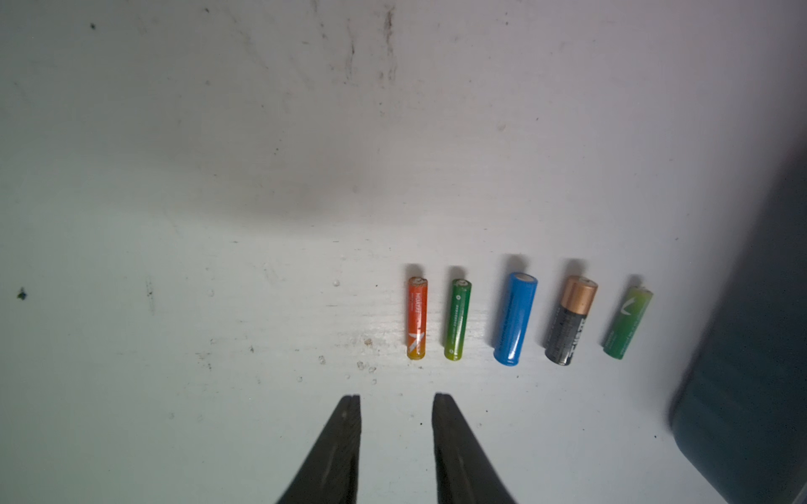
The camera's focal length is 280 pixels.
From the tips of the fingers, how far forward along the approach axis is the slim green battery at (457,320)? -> 55 millimeters
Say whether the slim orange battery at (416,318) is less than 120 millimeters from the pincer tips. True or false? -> True
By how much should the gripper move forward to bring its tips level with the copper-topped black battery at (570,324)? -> 59 millimeters
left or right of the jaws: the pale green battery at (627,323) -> Right
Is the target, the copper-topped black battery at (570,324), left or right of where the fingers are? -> Right
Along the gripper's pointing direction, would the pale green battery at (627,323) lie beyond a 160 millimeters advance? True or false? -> False
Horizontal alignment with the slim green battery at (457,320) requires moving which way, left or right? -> Right
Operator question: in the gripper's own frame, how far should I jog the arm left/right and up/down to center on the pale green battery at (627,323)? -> Right 133 millimeters, then down 23 millimeters
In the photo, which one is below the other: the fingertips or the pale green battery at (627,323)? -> The fingertips
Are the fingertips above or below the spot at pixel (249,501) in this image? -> Above
